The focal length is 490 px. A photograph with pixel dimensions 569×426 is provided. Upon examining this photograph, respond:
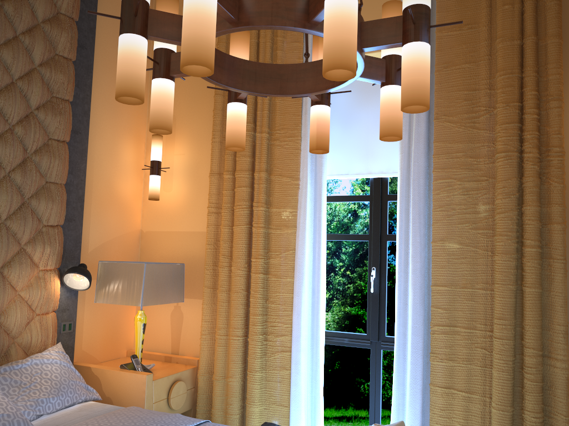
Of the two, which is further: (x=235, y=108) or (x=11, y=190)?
(x=11, y=190)

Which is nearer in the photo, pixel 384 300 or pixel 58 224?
pixel 58 224

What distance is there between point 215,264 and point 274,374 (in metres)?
0.92

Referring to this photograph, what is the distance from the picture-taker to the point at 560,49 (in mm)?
2913

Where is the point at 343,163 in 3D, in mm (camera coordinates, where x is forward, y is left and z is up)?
(3814, -458, 465)

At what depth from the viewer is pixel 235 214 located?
3649mm

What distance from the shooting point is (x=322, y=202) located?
11.6ft

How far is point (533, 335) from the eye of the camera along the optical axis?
2.81 metres

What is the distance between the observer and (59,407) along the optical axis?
289 centimetres

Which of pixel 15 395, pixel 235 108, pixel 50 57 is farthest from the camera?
pixel 50 57

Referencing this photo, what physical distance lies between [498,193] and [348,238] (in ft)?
3.86

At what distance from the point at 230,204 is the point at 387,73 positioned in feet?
6.66

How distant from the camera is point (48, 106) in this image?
3.28 m

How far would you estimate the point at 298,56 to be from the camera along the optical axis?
3.63 m

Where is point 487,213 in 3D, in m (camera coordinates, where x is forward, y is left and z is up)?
(3.04, -1.25, 0.06)

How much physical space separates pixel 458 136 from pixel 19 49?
2.80m

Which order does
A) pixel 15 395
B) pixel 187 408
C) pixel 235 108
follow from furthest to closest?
pixel 187 408, pixel 15 395, pixel 235 108

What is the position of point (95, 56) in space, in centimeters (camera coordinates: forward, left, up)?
(377, 145, 128)

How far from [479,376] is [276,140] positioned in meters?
2.07

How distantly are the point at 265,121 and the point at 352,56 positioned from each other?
2447 mm

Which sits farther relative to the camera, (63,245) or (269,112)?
(269,112)

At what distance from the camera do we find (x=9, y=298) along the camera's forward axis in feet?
9.84

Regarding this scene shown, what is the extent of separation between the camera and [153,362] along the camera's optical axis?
390 centimetres
